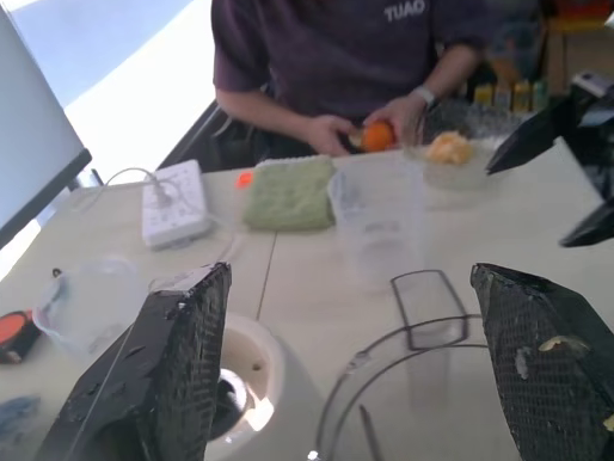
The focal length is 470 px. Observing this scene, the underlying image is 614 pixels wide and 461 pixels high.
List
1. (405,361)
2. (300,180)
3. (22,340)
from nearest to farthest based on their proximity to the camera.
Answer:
(405,361) → (22,340) → (300,180)

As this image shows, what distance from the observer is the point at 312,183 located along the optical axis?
625 millimetres

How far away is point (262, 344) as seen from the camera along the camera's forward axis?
266 millimetres

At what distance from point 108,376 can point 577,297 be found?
0.235 ft

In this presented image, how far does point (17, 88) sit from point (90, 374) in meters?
0.98

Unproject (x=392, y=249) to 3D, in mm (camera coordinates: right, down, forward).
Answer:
(96, 21, 534)

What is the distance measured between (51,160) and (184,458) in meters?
1.00

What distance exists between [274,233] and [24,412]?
32.3cm

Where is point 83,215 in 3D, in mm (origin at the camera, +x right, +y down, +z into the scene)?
(-345, -23, 724)

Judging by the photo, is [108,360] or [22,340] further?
[22,340]

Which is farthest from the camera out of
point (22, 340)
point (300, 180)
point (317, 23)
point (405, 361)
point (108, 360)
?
point (317, 23)

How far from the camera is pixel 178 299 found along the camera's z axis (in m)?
0.08

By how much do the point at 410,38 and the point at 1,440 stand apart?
2.861ft

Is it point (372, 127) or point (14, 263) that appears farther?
point (372, 127)

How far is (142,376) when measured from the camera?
0.202 ft

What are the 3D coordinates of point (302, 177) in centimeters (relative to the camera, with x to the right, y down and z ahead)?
(-0.6, -7.2, 64.2)

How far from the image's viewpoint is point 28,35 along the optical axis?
897 millimetres

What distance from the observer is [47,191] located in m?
0.91

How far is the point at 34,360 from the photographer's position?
49.0 cm

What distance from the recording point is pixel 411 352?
0.742 ft

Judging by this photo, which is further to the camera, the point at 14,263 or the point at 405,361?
the point at 14,263

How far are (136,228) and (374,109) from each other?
543 mm

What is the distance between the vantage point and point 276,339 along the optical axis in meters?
0.27
